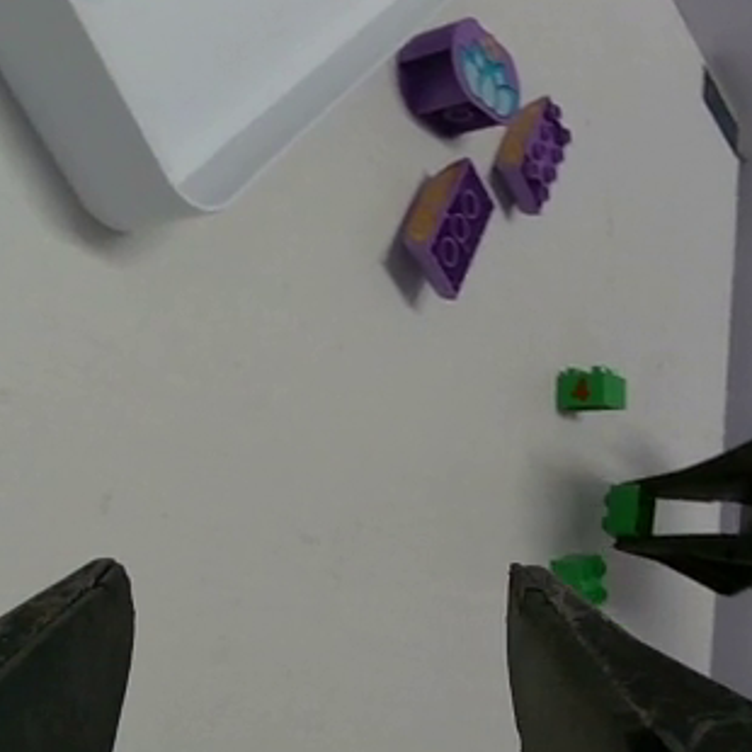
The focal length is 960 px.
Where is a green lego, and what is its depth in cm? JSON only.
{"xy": [597, 389], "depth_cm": 55.9}
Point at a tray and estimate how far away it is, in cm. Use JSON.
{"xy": [171, 30], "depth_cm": 32.8}
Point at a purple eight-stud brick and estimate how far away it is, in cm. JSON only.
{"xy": [532, 151], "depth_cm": 50.7}
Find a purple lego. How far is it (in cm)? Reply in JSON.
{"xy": [442, 231], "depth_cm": 43.7}
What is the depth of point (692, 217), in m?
0.771
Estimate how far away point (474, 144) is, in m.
0.496
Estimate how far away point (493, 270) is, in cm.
51.1
